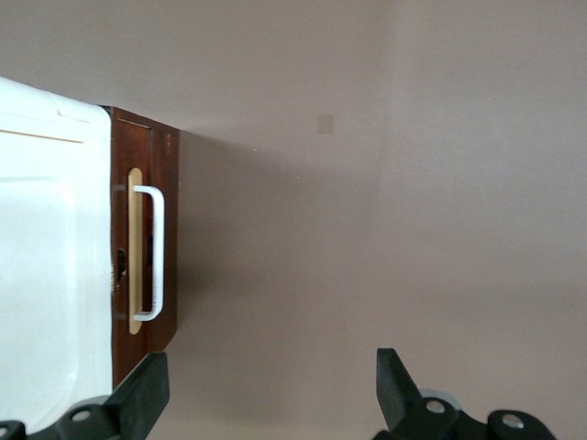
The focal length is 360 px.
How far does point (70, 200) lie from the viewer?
0.31 m

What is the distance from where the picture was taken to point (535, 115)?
559 millimetres

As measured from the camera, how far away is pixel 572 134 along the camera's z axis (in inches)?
22.15

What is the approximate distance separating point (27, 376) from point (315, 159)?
44.4 cm

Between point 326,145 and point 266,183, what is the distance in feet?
0.38

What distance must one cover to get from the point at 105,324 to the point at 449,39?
2.005 ft

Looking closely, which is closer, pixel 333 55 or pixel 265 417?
pixel 333 55

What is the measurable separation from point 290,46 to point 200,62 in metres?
0.14

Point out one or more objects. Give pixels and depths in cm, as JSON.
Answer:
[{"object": "handle", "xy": [157, 252], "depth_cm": 43.5}]

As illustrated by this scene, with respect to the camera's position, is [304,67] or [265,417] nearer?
[304,67]

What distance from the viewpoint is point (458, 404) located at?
2.108 ft

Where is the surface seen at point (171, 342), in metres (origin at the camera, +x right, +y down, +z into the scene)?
(-0.222, 0.208, 0.629)

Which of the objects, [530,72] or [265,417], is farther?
[265,417]

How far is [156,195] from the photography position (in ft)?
1.39

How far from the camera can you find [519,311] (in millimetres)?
612

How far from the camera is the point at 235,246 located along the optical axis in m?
0.60

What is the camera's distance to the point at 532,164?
571 millimetres

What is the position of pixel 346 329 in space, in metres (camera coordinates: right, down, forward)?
(0.087, 0.182, 0.621)
